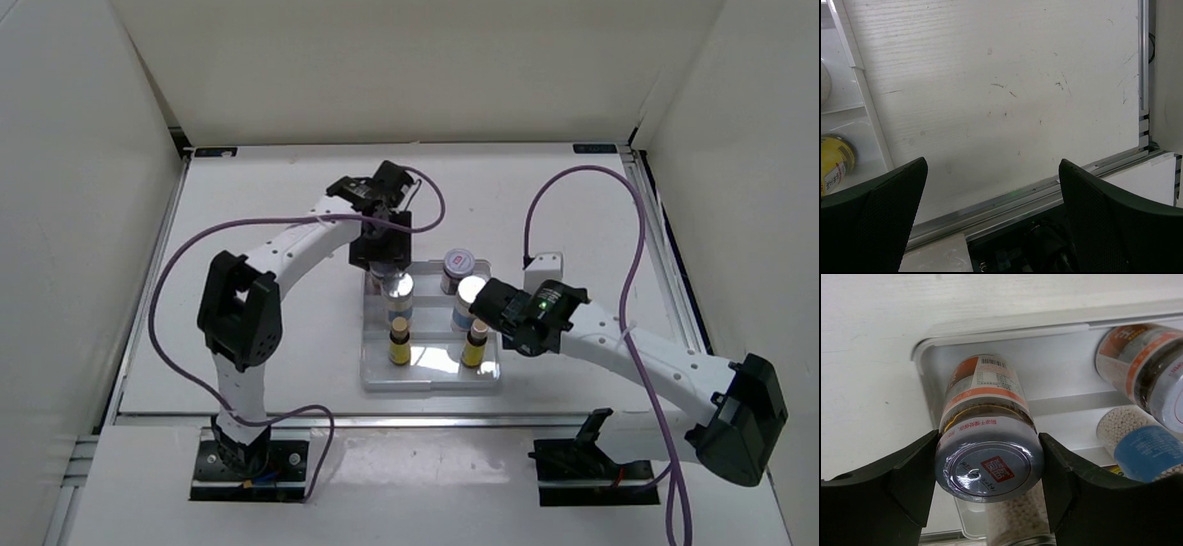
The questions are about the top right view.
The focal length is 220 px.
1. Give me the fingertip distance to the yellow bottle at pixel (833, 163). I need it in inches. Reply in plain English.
5.0 inches away.
